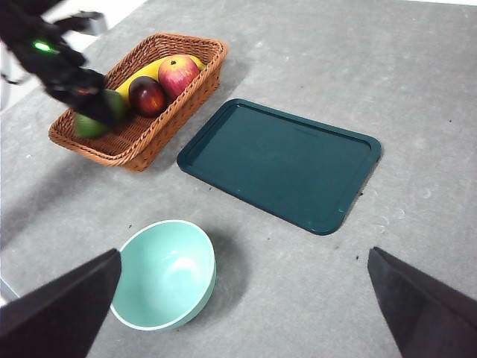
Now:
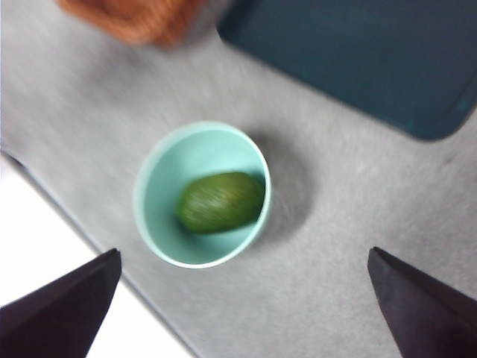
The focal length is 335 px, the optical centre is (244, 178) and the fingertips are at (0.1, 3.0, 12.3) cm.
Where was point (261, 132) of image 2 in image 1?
[208, 231]
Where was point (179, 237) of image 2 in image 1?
[137, 306]
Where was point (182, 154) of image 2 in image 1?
[148, 244]
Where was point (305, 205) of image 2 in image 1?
[241, 286]
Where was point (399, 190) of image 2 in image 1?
[307, 269]
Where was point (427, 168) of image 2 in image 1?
[323, 253]
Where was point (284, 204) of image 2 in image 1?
[225, 286]
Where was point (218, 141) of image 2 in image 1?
[176, 234]
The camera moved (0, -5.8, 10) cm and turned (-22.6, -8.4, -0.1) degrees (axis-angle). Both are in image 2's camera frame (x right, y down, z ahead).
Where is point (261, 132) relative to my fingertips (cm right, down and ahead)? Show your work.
Same point in image 1: (208, 231)
Lens distortion: small
Corrected for the turn = (208, 231) rotated by (22.6, 8.4, 0.1) degrees = (258, 97)
Parallax in y = 97 − 132 = -35 px
Pixels from centre = 97 − 178 = -81 px
Depth = (focal length × move down − pixels from centre × move ahead) / parallax = (335 × (-5.8) − (-81) × 10) / (-35) = (-1943 − (-810)) / (-35) = -1133 / (-35) = 32.4 cm
Right of the camera = (x − centre x) × depth / focal length = (261 − 244) × 32.4 / 335 = 1.6 cm
Down from the camera = (y − centre y) × depth / focal length = (132 − 178) × 32.4 / 335 = -4.4 cm
Offset = (right, down, depth) − fingertips = (1.6, -4.4, 32.4) − (0.1, 3.0, 12.3) = (1.5, -7.4, 20.1) cm
Between the fingers? no
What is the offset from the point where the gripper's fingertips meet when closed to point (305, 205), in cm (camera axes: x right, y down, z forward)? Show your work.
Same point in image 1: (241, 286)
Lens distortion: small
Corrected for the turn = (241, 286) rotated by (22.6, 8.4, 0.1) degrees = (290, 150)
Parallax in y = 150 − 205 = -55 px
Pixels from centre = 150 − 178 = -28 px
Depth = (focal length × move down − pixels from centre × move ahead) / parallax = (335 × (-5.8) − (-28) × 10) / (-55) = (-1943 − (-280)) / (-55) = -1663 / (-55) = 30.2 cm
Right of the camera = (x − centre x) × depth / focal length = (305 − 244) × 30.2 / 335 = 5.5 cm
Down from the camera = (y − centre y) × depth / focal length = (205 − 178) × 30.2 / 335 = 2.4 cm
Offset = (right, down, depth) − fingertips = (5.5, 2.4, 30.2) − (0.1, 3.0, 12.3) = (5.4, -0.6, 17.9) cm
Between the fingers? no
